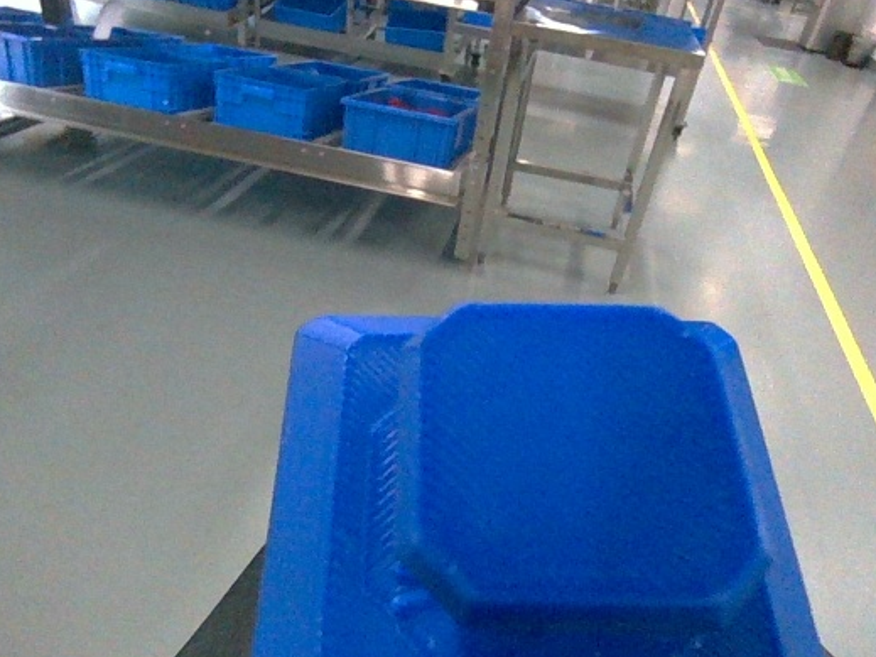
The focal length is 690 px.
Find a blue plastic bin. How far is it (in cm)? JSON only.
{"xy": [397, 122], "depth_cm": 201.8}
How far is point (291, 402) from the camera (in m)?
0.067
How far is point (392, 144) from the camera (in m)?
2.057
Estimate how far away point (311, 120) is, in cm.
216.9
